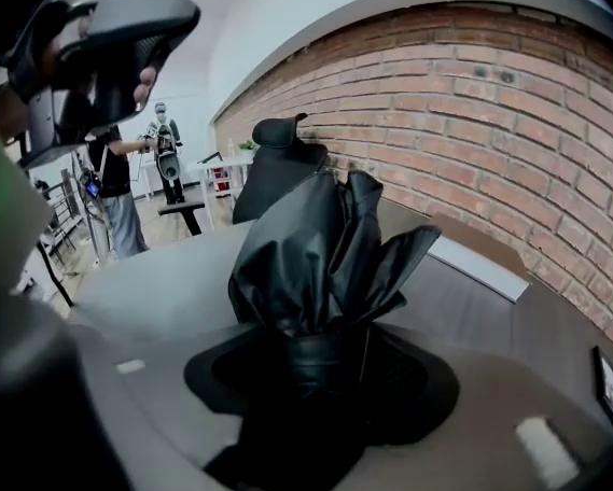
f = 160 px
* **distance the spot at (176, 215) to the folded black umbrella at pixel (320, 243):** 106.9 inches
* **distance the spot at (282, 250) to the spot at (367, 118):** 25.3 inches
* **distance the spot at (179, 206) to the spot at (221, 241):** 26.1 inches
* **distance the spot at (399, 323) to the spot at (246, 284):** 6.6 inches
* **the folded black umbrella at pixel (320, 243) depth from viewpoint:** 2.9 inches
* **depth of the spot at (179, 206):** 27.3 inches
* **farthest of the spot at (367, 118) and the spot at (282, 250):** the spot at (367, 118)
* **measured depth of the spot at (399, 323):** 6.2 inches
